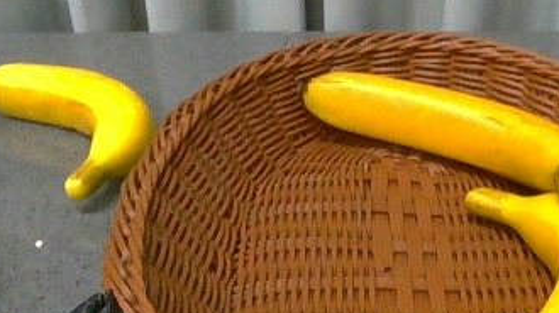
- To crop away whatever lies beyond the long banana at [483, 132], on the side opposite the shorter banana at [77, 98], which edge of the image would you trim, right or left?
= right
- Should the gripper head right in the camera's view if it wants to get sideways closer to the shorter banana at [77, 98]?
= no
- Taking x to grow rightward, would the offset dx = x_centre - x_object for the long banana at [483, 132] be positive or negative?
= negative
